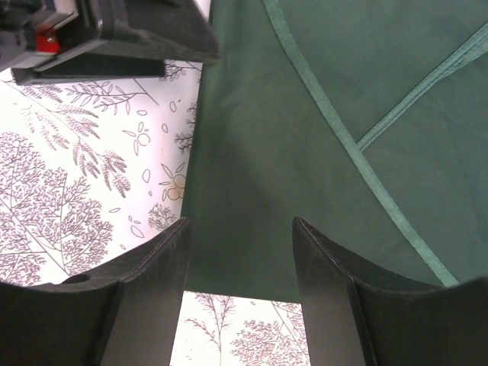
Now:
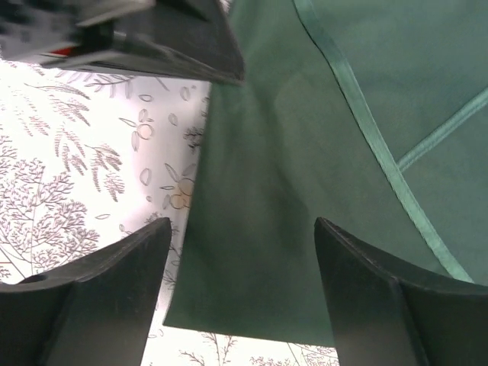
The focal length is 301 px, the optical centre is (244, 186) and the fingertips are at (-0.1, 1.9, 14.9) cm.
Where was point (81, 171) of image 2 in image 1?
[96, 175]
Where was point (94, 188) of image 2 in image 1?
[107, 188]
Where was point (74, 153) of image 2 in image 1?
[89, 161]
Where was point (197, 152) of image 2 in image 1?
[186, 152]
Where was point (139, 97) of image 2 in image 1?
[137, 113]
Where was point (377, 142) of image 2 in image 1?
[339, 128]
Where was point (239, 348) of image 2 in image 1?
[233, 314]
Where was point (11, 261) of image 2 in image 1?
[46, 251]
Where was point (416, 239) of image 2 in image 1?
[381, 214]
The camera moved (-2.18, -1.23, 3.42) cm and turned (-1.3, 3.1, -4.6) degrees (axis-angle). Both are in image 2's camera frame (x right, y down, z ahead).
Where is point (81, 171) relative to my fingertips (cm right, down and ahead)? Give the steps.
Same point in image 1: (96, 175)
Lens distortion: small
Without the rotation = (96, 175) rotated by (1.3, -3.1, 4.6) degrees = (77, 155)
Parallax in y = 155 - 171 = -16 px
Pixels from centre = 155 - 186 = -31 px
Depth = (focal length · move down - pixels from centre · move ahead) / parallax = (301 · (-1.23) - (-31) · 3.42) / (-16) = (-370.23 - (-106.02)) / (-16) = -264.21 / (-16) = 16.5 cm
Right of the camera = (x - centre x) · depth / focal length = (81 - 244) · 16.5 / 301 = -8.9 cm
Down from the camera = (y - centre y) · depth / focal length = (171 - 186) · 16.5 / 301 = -0.8 cm
Offset = (right, down, depth) - fingertips = (-8.9, -0.8, 16.5) - (-0.1, 1.9, 14.9) = (-8.8, -2.7, 1.6) cm
Between the fingers? no
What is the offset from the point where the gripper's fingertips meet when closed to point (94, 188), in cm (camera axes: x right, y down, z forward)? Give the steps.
Same point in image 1: (107, 188)
Lens distortion: small
Without the rotation = (107, 188) rotated by (1.3, -3.1, 4.6) degrees = (87, 169)
Parallax in y = 169 - 188 = -19 px
Pixels from centre = 169 - 186 = -17 px
Depth = (focal length · move down - pixels from centre · move ahead) / parallax = (301 · (-1.23) - (-17) · 3.42) / (-19) = (-370.23 - (-58.14)) / (-19) = -312.09 / (-19) = 16.4 cm
Right of the camera = (x - centre x) · depth / focal length = (94 - 244) · 16.4 / 301 = -8.2 cm
Down from the camera = (y - centre y) · depth / focal length = (188 - 186) · 16.4 / 301 = 0.1 cm
Offset = (right, down, depth) - fingertips = (-8.2, 0.1, 16.4) - (-0.1, 1.9, 14.9) = (-8.1, -1.8, 1.5) cm
Between the fingers? no
